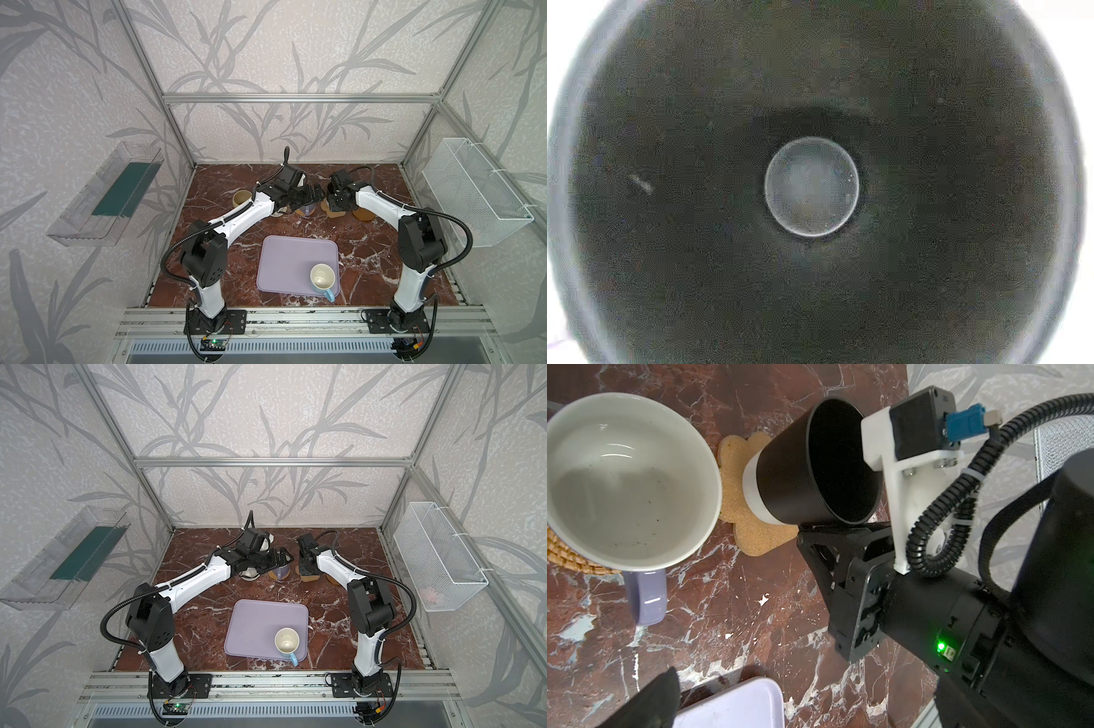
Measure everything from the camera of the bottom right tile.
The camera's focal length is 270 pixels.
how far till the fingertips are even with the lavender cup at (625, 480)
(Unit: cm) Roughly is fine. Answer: 14 centimeters
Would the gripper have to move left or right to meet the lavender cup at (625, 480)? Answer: left
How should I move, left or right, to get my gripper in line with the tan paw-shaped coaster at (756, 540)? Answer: left
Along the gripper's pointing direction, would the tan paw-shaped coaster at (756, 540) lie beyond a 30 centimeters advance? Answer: no
